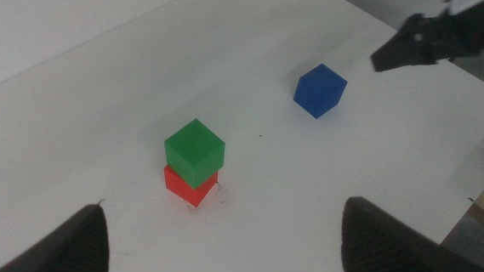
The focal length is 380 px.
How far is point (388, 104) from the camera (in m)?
0.597
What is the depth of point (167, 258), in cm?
45.7
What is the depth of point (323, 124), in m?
0.574
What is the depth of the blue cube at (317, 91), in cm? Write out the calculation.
True size ≈ 6.6 cm
Endpoints: (304, 108), (333, 72)
Apparent size = √((333 − 304)² + (108 − 72)²) = 46 px
Depth = focal length × true size ÷ apparent size = 380 × 6.6 ÷ 46 = 54.5 cm
